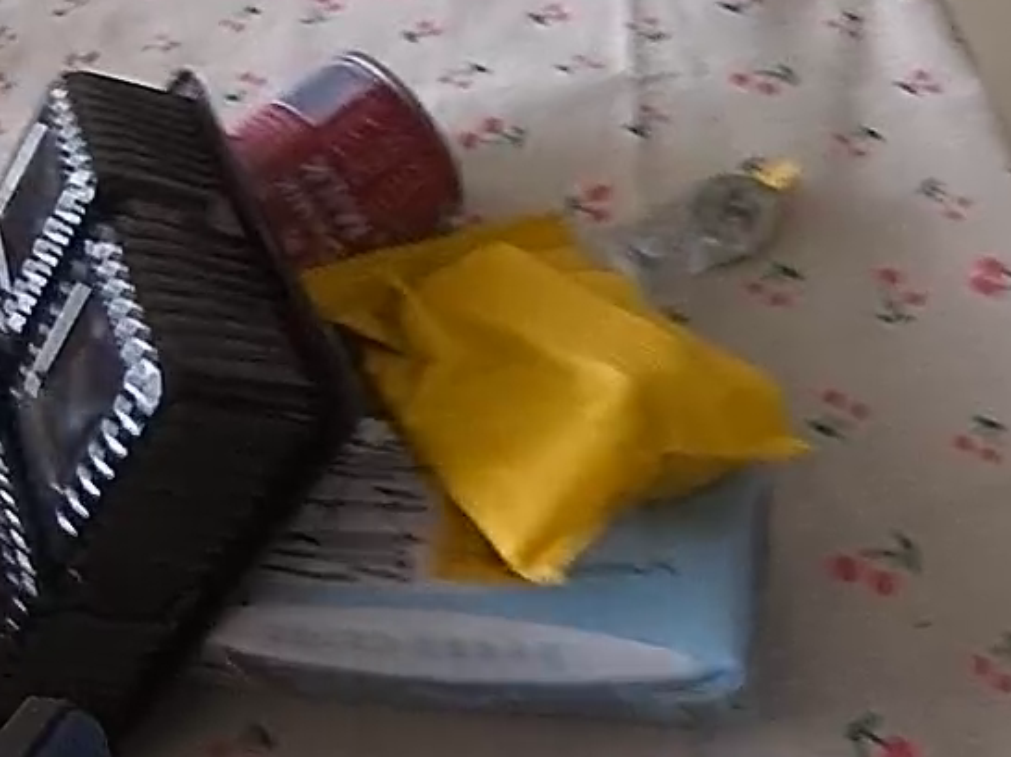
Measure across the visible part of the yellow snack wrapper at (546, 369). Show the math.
Actual size ≈ 5.2 cm
Endpoints: (414, 455), (649, 303)
Size in pixels = √((649 - 414)² + (455 - 303)²) = 280 px
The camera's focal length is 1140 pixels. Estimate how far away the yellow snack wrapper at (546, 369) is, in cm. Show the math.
Depth = focal length · actual size / size in pixels = 1140 · 5.2 / 280 = 21.2 cm
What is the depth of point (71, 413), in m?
0.183
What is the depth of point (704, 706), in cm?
20.6
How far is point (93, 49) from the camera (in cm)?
37.1
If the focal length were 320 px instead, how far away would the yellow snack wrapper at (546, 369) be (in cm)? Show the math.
Depth = focal length · actual size / size in pixels = 320 · 5.2 / 280 = 5.9 cm
